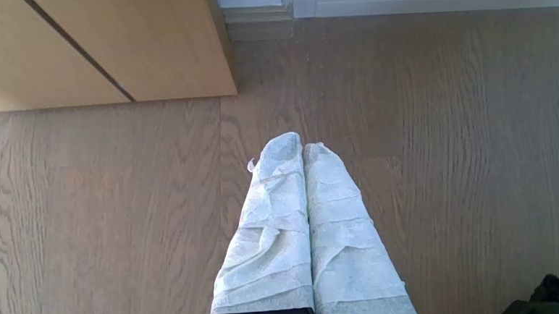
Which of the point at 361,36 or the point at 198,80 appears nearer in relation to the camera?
the point at 198,80

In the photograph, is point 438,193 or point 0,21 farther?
point 438,193

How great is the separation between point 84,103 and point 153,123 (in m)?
0.10

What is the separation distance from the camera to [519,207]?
693 mm

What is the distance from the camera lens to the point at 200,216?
0.69 meters

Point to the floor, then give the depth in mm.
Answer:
(6, 231), 675 mm

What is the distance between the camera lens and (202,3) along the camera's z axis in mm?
454

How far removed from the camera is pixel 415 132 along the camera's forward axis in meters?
0.72

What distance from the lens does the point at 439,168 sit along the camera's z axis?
70.5 centimetres

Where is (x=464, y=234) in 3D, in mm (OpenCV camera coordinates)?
(261, 110, 686)

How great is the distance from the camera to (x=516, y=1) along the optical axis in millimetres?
734

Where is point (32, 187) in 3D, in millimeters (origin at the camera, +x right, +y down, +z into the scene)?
(-372, 46, 689)

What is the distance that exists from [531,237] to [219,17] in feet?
1.72

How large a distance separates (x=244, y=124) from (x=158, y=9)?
28.6 cm

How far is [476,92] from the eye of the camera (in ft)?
2.39

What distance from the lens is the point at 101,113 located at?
717 millimetres

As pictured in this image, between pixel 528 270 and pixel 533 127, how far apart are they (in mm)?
206
